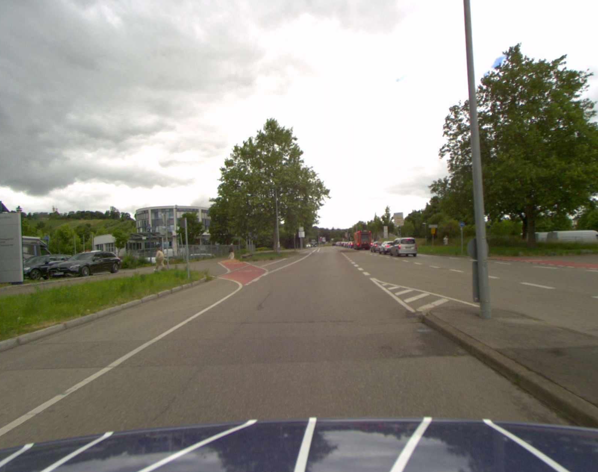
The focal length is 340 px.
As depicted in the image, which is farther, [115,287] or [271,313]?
[115,287]

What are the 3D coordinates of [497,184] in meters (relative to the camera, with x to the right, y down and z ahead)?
(16.05, -4.15, 26.93)

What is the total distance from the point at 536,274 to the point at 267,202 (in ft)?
96.7

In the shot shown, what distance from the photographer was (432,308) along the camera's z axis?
27.7ft

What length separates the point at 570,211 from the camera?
30.1 meters

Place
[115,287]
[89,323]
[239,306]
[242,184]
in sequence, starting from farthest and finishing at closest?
[242,184] > [115,287] > [239,306] > [89,323]

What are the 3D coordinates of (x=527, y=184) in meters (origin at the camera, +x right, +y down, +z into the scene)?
(16.55, -3.66, 23.96)

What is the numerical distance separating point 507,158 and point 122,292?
25.3m

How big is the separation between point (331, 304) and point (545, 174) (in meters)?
21.9

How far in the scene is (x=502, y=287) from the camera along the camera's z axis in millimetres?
11178

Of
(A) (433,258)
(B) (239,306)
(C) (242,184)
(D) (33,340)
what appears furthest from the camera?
(C) (242,184)

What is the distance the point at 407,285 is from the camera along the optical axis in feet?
41.6

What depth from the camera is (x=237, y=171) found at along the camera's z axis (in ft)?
143

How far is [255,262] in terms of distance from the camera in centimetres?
3178

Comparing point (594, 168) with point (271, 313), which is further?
point (594, 168)

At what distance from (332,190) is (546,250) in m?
27.8

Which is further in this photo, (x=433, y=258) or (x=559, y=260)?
(x=433, y=258)

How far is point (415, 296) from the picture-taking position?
1002 cm

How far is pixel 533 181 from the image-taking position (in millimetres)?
24797

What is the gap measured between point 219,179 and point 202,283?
31636 millimetres

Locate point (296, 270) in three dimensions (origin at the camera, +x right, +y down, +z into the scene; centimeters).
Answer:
(-12, 225, 2207)

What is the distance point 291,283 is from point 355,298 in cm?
509

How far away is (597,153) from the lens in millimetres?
21707
